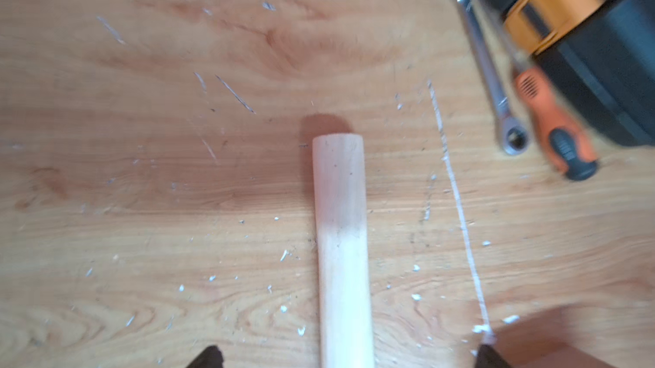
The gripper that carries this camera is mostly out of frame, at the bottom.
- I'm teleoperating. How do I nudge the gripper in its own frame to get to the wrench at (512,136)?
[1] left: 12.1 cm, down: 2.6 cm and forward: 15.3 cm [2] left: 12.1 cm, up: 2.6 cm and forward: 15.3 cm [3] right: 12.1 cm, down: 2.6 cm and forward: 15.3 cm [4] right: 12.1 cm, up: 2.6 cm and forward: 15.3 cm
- 4
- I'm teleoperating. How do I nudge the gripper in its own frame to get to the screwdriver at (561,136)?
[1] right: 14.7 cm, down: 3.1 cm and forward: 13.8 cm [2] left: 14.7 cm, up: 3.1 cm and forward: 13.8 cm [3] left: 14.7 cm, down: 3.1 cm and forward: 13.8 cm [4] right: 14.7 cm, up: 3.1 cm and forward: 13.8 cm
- 4
